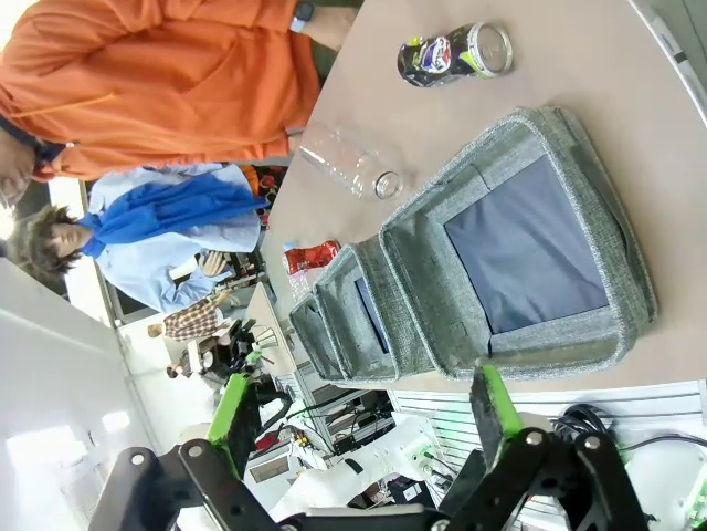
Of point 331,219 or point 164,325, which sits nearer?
point 331,219

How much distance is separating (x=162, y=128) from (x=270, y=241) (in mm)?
742

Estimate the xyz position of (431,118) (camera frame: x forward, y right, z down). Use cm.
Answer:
(48.1, 9.9, -19.7)

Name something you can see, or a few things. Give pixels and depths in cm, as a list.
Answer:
- Can basket (441, 299): 53.4 cm
- dark can (455, 53): 34.5 cm

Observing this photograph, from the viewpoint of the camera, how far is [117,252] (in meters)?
1.21

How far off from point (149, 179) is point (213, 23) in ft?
2.63

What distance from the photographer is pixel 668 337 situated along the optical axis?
28.4 centimetres

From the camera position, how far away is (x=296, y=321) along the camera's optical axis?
1.11 meters

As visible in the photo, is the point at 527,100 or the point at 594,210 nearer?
the point at 594,210

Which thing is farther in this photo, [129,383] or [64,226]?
[129,383]

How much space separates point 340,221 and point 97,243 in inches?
37.61

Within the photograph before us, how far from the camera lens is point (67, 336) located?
10.406ft

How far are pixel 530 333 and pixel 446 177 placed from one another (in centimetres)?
20.9

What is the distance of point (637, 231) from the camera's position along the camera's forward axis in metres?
0.29

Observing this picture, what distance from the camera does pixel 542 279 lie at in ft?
1.32

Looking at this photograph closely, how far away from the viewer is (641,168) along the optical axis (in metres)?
0.27

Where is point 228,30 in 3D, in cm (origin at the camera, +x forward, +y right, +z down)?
(59.0, -22.3, -42.7)

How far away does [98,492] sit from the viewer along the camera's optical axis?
2.24m
